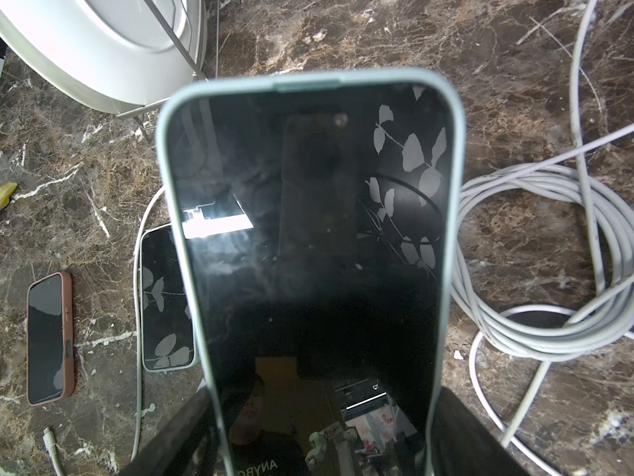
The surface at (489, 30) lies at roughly 242 mm from the camera.
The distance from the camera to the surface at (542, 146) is 214 mm.
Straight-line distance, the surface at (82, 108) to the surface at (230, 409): 537 mm.
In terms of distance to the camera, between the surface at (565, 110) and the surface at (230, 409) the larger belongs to the surface at (565, 110).
